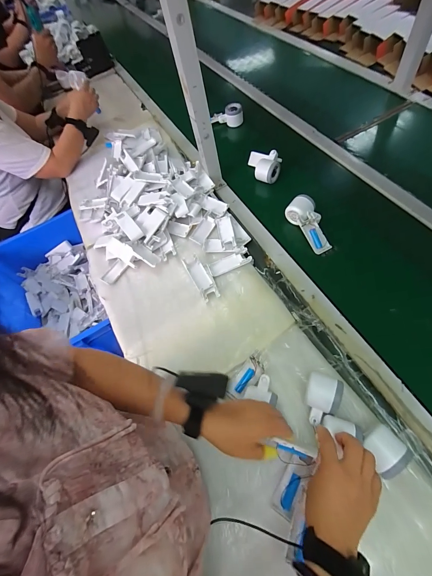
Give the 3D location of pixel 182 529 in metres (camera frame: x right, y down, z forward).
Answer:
(-0.034, 0.243, 0.269)

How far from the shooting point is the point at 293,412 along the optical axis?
0.482 meters

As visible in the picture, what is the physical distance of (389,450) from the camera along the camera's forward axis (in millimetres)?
389

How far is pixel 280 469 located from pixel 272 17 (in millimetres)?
1822

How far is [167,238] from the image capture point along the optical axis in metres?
0.717

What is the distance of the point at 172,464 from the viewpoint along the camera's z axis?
14.65 inches

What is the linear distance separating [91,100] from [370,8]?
118.1 centimetres

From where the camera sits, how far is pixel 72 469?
0.763 feet

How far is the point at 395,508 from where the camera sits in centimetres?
40.2

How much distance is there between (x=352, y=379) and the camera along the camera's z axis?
1.608 ft

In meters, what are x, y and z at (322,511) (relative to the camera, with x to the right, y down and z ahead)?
(0.124, 0.261, 0.312)

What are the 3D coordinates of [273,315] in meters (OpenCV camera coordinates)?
(0.121, 0.057, 0.560)

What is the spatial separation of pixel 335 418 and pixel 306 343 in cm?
14.3

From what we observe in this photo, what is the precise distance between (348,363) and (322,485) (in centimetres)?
23.2

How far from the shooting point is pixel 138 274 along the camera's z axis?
0.693 m

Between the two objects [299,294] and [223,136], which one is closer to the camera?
[299,294]

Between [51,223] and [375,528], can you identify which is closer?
[375,528]

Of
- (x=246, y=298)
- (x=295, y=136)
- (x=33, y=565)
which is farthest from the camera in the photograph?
(x=295, y=136)

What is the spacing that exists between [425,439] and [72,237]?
114.4 cm

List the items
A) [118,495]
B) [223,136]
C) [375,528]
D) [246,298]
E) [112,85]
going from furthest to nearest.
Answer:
1. [112,85]
2. [223,136]
3. [246,298]
4. [375,528]
5. [118,495]

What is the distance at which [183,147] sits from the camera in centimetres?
94.8

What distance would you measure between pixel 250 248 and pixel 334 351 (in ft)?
0.983

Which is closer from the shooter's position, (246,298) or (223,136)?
(246,298)
